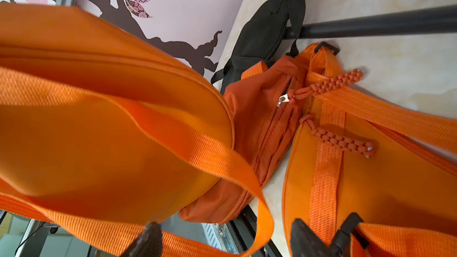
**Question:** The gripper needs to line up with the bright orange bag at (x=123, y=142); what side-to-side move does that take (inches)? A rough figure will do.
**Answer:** My estimate is 3 inches to the left.

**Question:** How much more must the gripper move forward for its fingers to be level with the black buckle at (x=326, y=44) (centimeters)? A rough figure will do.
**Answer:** Roughly 21 centimeters.

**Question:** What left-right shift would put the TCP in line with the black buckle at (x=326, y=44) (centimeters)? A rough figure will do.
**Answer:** 14 centimeters to the right, more or less.

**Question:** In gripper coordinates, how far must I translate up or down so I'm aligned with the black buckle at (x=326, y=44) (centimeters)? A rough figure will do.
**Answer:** Move the gripper 7 centimeters up.

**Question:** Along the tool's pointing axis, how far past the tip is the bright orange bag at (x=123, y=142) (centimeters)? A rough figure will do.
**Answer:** Roughly 6 centimeters.

